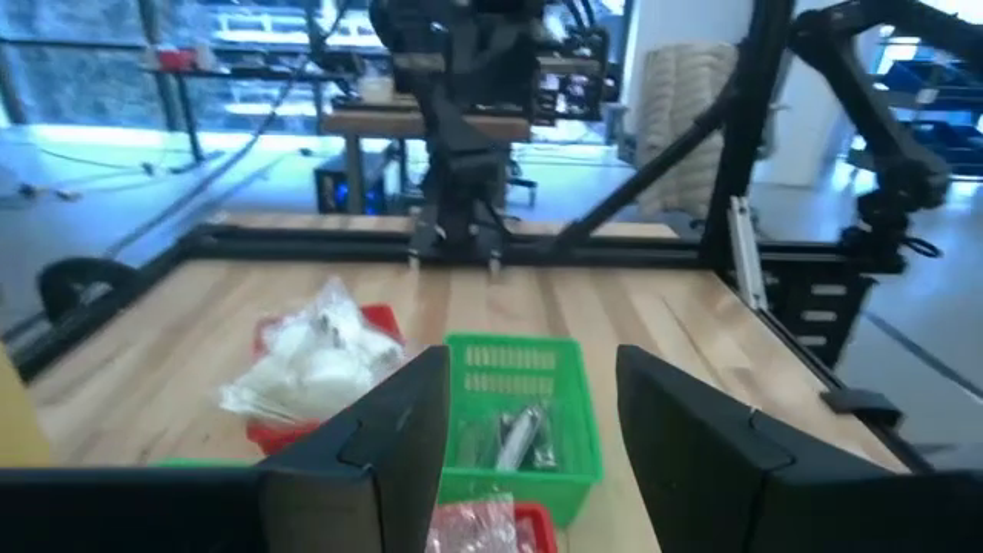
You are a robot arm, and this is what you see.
Is the red basket near (271, 437) further left than the gripper is?
Yes.

What forward distance along the gripper's pointing direction separates the fingertips from the green basket near (513, 370)? In millimeters, please. Roughly is fine.
280

How far ahead of the fingertips is the red basket near (271, 437), measured along the gripper's pointing direction? In millimeters, please. Roughly is fine.
158

To aim straight at the red basket near (271, 437), how far up or down in the end effector's frame should the gripper travel? In millimeters, please. Roughly is fine. Count up as positive.
-140

Relative to the claw's center line in the wrist camera, how far up or down is the green basket near (513, 370)? In millimeters, please. Roughly is fine. Count up as positive.
-163

